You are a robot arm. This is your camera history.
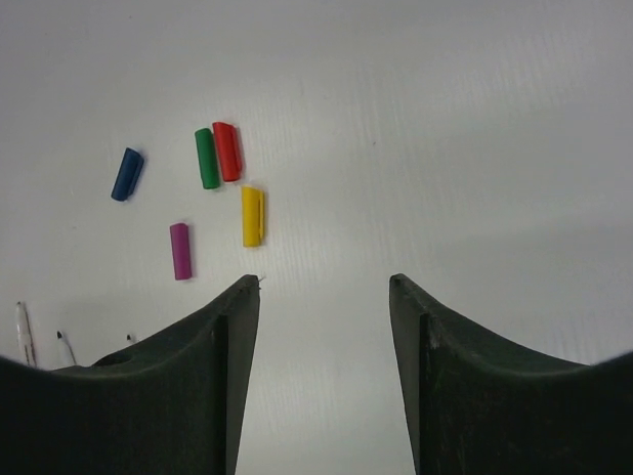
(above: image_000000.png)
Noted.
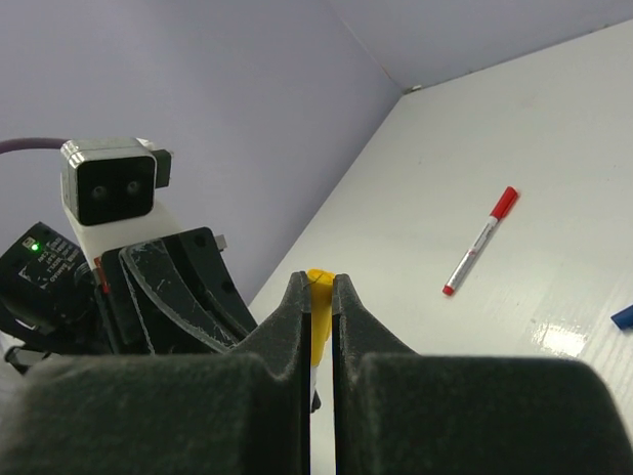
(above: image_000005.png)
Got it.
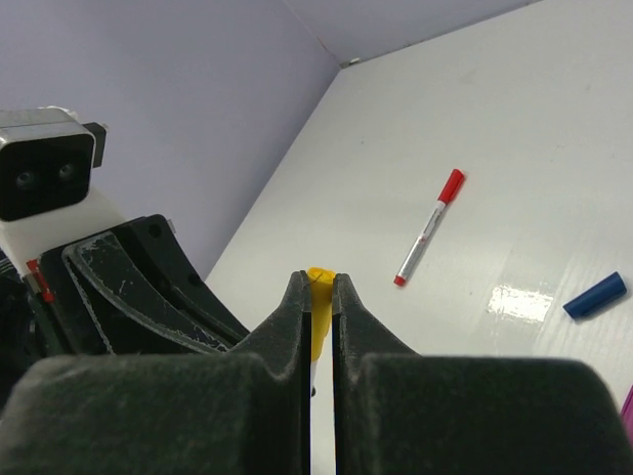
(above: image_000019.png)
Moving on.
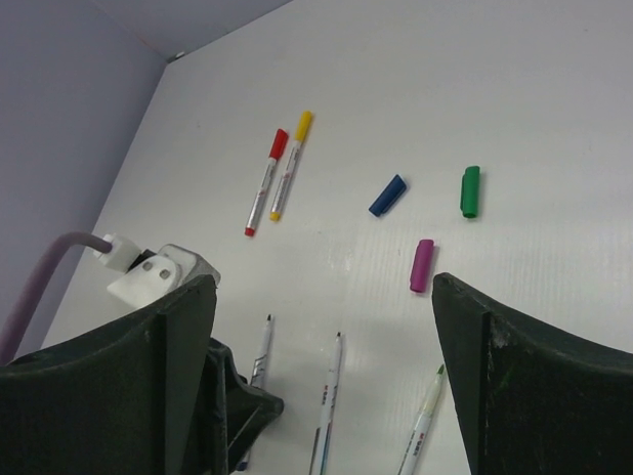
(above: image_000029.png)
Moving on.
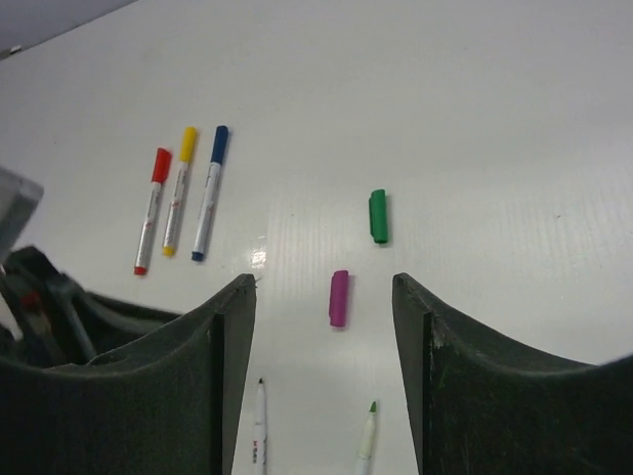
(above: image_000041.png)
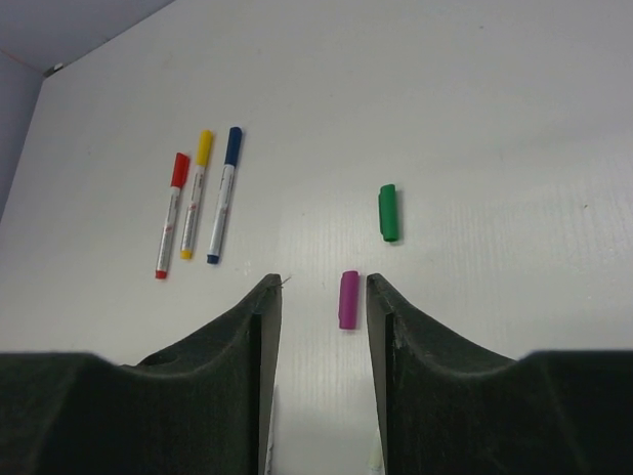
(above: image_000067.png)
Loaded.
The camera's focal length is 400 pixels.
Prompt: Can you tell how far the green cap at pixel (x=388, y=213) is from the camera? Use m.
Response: 0.29

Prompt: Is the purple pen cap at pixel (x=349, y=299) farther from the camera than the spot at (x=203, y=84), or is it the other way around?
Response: spot at (x=203, y=84)

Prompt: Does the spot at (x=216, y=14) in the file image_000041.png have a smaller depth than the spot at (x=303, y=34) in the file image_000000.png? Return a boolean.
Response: false

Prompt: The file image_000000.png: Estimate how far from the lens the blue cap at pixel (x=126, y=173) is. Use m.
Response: 0.31

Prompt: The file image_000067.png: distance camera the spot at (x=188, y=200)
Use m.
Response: 0.43

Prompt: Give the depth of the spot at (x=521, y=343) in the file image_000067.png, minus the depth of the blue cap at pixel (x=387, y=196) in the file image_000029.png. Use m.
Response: -0.13

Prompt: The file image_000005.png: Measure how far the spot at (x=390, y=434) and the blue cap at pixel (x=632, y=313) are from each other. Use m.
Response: 0.32

